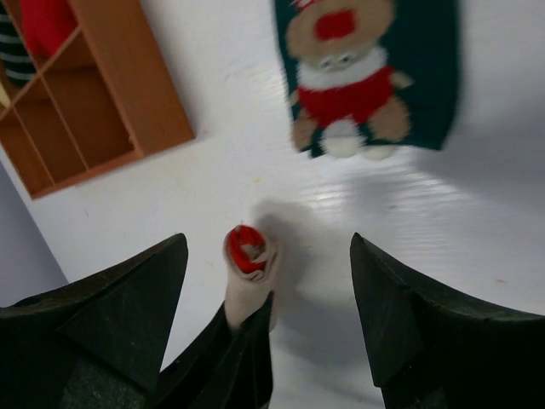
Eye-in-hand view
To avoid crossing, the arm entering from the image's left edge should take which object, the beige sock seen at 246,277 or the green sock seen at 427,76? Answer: The beige sock
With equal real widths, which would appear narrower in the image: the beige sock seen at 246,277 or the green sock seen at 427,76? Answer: The beige sock
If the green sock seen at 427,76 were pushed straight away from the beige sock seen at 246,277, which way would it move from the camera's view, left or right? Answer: Right
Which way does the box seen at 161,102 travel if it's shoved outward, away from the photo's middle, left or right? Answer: Left
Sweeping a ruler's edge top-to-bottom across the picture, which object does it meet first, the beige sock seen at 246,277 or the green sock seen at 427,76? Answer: The green sock
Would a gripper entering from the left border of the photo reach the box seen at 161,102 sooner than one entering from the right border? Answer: Yes
